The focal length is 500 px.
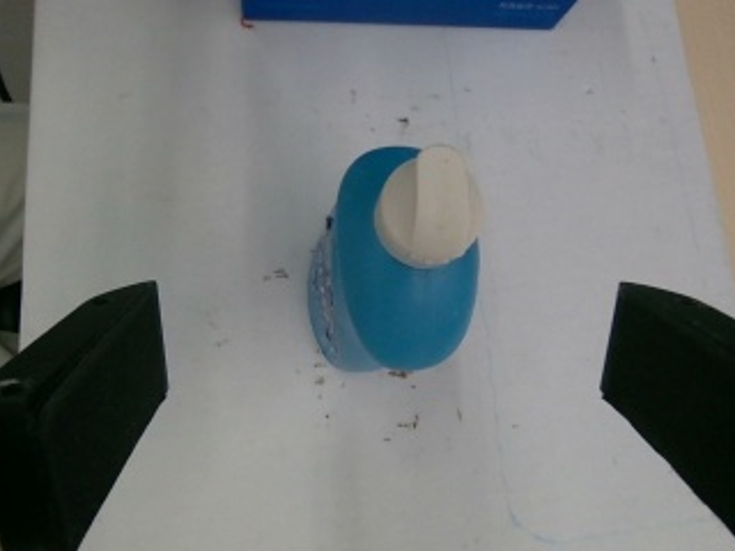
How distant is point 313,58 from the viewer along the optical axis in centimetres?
36.3

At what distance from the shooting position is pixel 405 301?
0.556 feet

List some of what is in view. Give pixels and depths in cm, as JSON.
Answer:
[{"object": "bottle", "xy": [391, 301], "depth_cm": 17.0}]

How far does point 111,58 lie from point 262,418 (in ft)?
0.88

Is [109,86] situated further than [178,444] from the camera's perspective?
Yes

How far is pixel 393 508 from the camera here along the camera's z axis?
316 mm

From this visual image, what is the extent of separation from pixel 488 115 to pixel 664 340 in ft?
1.07

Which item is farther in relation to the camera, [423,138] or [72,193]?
[423,138]

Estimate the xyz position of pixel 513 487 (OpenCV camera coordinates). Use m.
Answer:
(0.095, 0.139, 0.333)

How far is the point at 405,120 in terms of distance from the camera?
0.37m

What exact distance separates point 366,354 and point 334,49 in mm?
259

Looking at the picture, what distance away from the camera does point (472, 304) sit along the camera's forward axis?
18.3 centimetres

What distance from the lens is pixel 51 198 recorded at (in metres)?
0.31

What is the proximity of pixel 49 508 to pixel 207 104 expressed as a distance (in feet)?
1.07

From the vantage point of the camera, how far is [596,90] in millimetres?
402

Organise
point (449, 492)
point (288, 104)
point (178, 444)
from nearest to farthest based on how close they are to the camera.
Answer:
1. point (178, 444)
2. point (449, 492)
3. point (288, 104)

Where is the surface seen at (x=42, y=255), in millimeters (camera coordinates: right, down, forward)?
(-207, -12, 304)

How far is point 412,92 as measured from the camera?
372 millimetres
